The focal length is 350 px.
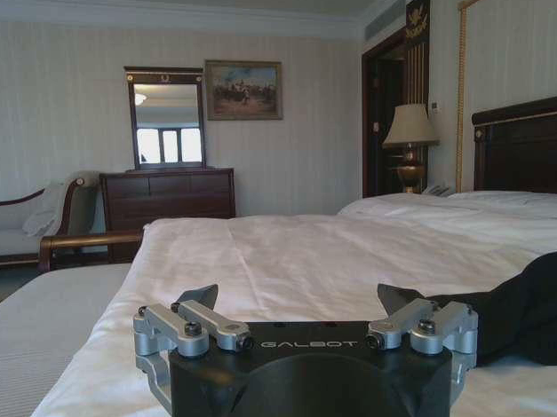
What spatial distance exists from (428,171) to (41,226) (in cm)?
324.6

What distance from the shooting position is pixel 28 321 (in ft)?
3.417

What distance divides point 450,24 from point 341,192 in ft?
6.525

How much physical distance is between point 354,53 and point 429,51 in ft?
4.159

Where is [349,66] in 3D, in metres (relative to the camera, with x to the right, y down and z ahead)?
(0.811, -1.624, 3.982)

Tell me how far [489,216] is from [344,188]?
296.2 cm

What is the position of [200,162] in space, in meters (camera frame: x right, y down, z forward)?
(-0.806, -0.473, 3.627)

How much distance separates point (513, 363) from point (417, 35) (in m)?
3.165

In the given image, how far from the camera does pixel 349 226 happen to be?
1.376m

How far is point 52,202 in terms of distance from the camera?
2968 mm

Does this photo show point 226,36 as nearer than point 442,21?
No

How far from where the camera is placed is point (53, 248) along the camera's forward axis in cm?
163.2

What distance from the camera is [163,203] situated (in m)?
3.159

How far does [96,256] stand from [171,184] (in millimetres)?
1025

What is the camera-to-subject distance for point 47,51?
3.238m

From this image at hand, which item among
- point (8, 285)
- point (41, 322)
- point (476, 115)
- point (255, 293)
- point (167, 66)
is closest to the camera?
point (255, 293)

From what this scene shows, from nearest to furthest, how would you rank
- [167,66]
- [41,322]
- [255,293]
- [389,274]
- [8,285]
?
[255,293], [389,274], [41,322], [8,285], [167,66]

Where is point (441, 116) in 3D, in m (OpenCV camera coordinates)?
(1.296, -0.733, 2.774)

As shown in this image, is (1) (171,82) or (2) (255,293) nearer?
(2) (255,293)

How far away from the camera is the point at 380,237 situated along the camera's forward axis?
1164 millimetres

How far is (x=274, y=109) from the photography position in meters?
3.809

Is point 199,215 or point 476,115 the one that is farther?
point 199,215

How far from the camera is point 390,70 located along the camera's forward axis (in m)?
3.831
